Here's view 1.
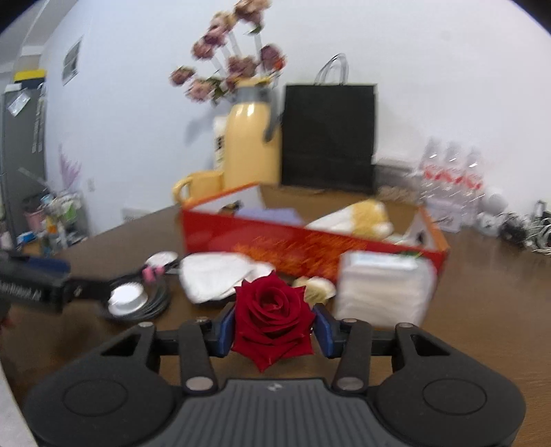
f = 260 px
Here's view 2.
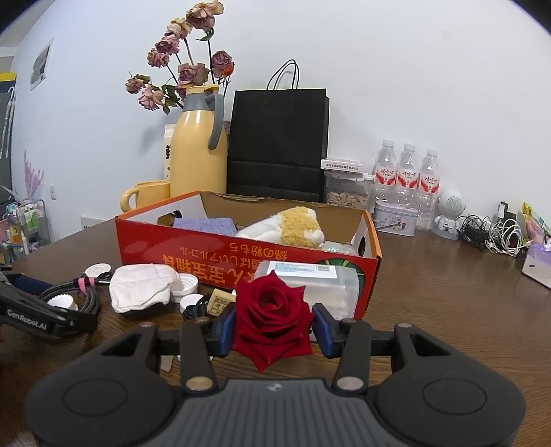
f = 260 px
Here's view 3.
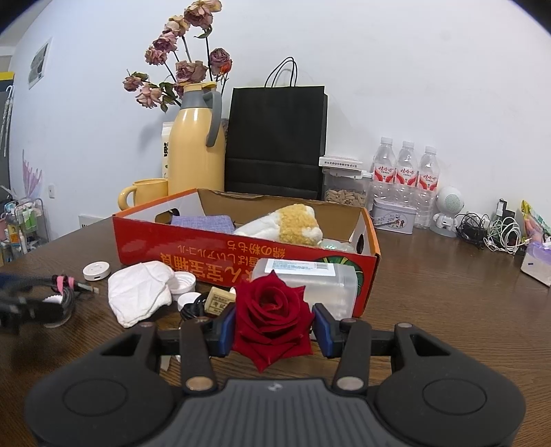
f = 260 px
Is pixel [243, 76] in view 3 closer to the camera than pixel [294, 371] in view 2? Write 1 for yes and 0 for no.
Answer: 0
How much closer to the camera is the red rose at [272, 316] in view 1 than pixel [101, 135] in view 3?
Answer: 757 mm
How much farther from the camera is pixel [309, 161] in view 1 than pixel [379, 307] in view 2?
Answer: 363 mm
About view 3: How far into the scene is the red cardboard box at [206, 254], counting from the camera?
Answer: 265 mm
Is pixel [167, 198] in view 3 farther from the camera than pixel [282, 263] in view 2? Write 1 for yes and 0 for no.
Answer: 1
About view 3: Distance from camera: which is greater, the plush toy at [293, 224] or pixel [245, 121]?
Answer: Pixel [245, 121]
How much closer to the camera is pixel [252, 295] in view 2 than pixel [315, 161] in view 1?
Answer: 505 mm
